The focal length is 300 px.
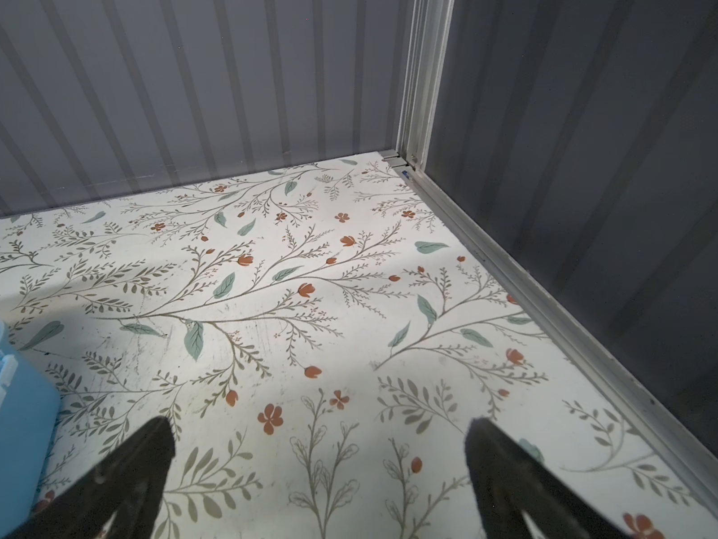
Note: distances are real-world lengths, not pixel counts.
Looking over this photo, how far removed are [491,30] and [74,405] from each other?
1.592ft

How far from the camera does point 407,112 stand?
1.552 feet

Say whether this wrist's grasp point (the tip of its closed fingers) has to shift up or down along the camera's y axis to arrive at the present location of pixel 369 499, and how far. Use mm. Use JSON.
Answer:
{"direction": "down", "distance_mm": 68}

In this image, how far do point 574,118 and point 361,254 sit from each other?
0.208 metres

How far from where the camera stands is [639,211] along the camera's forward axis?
25.0 cm

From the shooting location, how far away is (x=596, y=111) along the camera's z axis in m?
0.260

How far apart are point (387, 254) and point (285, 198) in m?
0.152

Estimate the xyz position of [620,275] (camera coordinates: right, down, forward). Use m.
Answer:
(0.206, 0.004, 0.271)

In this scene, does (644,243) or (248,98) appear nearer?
(644,243)

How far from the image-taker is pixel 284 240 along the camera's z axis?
31.3cm

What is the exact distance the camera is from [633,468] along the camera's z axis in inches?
7.47

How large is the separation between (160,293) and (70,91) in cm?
27.4

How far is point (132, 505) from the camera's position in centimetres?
6.9

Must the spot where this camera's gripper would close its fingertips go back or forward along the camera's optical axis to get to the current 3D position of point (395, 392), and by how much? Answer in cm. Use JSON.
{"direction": "forward", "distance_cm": 11.4}

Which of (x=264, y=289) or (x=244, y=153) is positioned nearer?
(x=264, y=289)

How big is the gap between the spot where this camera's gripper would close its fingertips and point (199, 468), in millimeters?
125

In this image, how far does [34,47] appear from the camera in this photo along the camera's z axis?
0.906ft

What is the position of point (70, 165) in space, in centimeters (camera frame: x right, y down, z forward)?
(-38.6, -13.1, 35.2)

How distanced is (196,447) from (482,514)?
0.162 meters

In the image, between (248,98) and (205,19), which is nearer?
(205,19)

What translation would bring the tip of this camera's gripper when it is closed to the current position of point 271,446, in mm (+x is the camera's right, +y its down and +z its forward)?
(-40, 52, 85)

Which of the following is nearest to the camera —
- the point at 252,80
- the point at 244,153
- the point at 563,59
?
the point at 563,59

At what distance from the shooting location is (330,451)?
7.12 inches

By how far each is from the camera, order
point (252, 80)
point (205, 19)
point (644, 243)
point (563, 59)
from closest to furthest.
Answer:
1. point (644, 243)
2. point (563, 59)
3. point (205, 19)
4. point (252, 80)

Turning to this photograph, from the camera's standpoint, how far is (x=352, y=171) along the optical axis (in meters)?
0.416

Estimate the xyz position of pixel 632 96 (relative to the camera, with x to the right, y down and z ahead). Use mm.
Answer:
(189, -114, 236)

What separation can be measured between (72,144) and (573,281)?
0.590 metres
